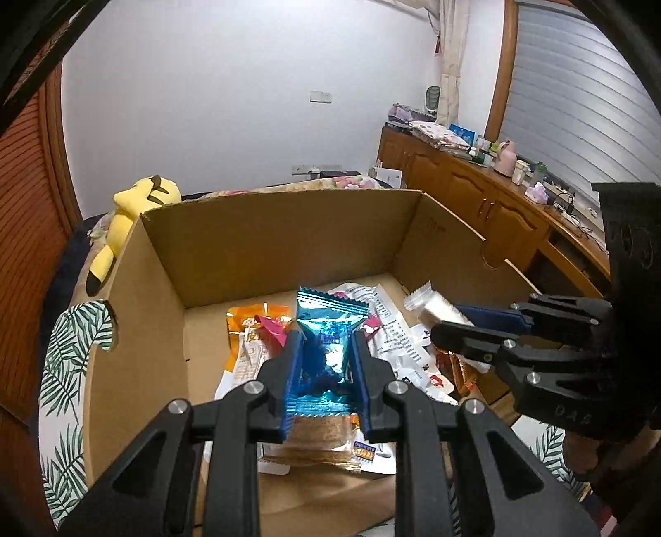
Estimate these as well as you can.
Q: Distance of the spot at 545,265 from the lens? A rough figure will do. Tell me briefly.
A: Roughly 1035 millimetres.
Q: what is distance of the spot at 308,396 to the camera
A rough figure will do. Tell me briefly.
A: Looks like 103 millimetres.
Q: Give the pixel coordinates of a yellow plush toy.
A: 132,210
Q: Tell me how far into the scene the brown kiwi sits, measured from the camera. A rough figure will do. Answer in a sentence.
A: I don't see the brown kiwi anywhere in the frame.
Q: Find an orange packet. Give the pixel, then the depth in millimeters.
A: 246,322, 235 millimetres
